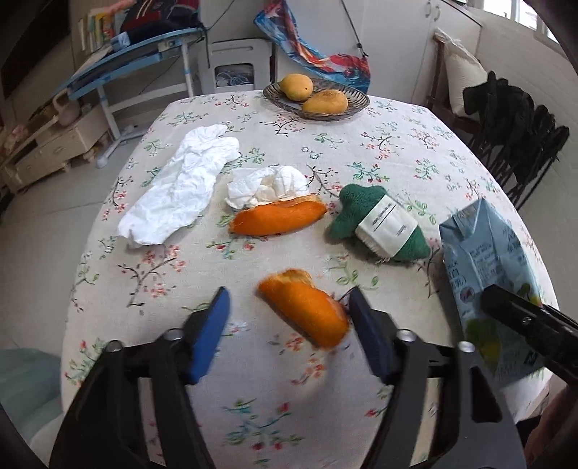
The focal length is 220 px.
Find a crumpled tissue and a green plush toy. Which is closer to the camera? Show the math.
Crumpled tissue: pixel (267, 186), depth ≈ 15.0 cm
Green plush toy: pixel (379, 224), depth ≈ 12.7 cm
Comparison: 12.7 < 15.0
Closer: green plush toy
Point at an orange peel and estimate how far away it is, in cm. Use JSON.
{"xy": [307, 307], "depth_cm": 10.4}
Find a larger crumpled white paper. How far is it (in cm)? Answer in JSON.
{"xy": [181, 188], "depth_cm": 14.1}
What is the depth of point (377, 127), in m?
0.25
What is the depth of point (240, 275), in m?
0.13
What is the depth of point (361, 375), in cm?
9.6
